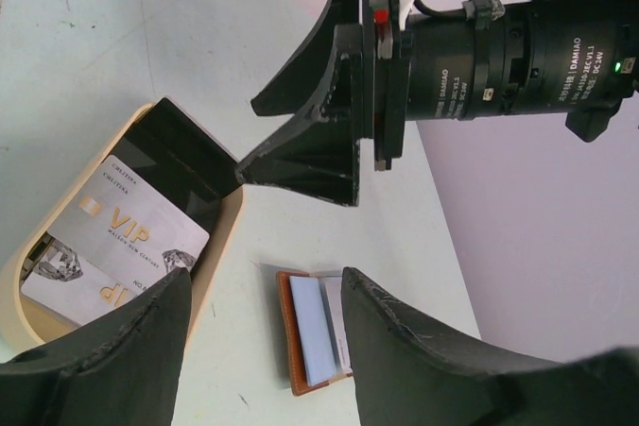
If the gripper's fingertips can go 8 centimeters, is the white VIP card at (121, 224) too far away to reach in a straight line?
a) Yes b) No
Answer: a) Yes
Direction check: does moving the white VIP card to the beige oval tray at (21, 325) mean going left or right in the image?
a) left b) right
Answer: a) left
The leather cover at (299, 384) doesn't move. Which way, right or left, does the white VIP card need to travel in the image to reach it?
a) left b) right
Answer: b) right
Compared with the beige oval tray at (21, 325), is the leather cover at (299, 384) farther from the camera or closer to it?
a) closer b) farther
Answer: b) farther
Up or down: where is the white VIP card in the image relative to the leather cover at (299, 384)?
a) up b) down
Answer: a) up
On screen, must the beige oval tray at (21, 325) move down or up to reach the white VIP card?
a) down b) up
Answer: b) up
